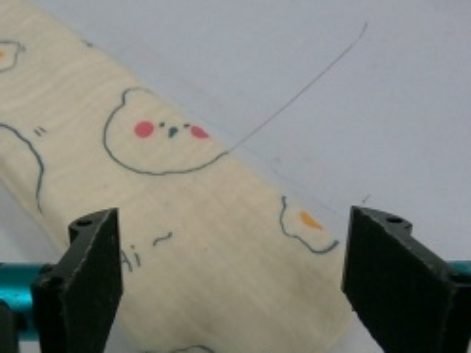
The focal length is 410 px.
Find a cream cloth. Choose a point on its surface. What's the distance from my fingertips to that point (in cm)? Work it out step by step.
Where the fingertips would meet: pixel (223, 246), depth ≈ 11.2 cm
Cream cloth: pixel (233, 312), depth ≈ 12.1 cm
Ahead = object depth - fingertip depth = 12.1 - 11.2 = 0.9 cm
Right of the fingertips ≈ 0.4 cm
Down from the fingertips ≈ 2.0 cm
Total distance = √(ahead² + right² + down²) = √(0.9² + 0.4² + 2.0²) = 2.2 cm
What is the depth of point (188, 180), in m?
0.15
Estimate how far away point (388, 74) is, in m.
0.18
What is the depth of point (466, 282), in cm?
6.7
